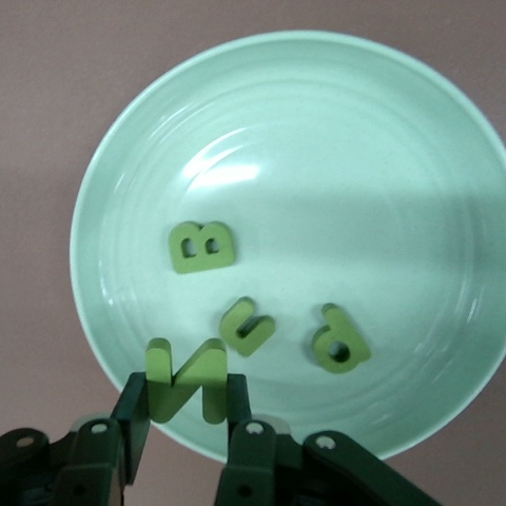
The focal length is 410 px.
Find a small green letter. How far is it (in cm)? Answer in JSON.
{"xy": [198, 248], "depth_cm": 20.1}
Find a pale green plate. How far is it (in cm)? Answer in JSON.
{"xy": [364, 189], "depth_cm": 19.1}
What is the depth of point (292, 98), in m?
0.185
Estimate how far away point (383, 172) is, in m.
0.187
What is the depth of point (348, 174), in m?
0.191
